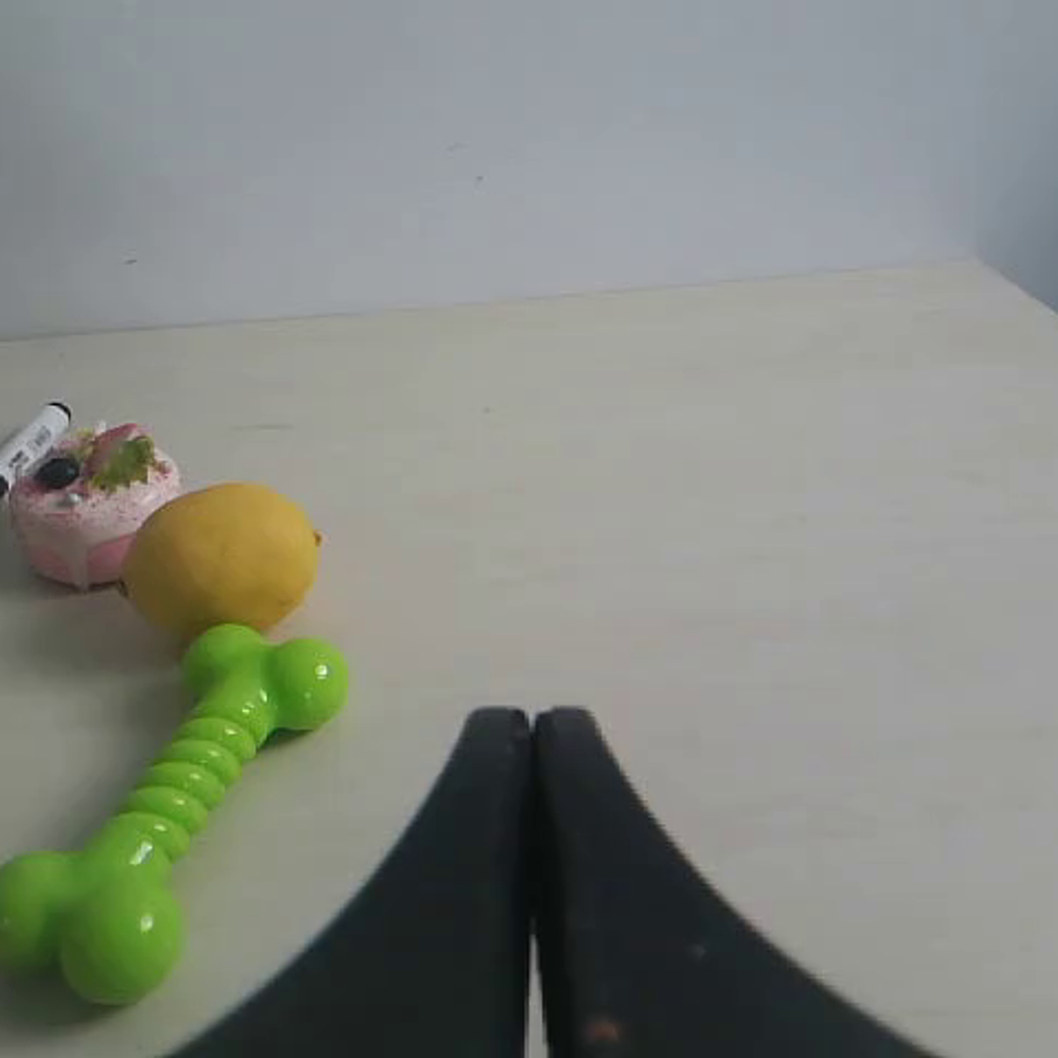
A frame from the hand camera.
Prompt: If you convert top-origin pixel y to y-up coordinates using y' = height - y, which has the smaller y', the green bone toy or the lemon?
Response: The green bone toy

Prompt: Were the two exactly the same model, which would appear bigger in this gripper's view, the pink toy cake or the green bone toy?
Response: The green bone toy

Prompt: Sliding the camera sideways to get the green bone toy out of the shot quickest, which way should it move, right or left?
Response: Right

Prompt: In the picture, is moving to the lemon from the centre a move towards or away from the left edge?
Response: Towards

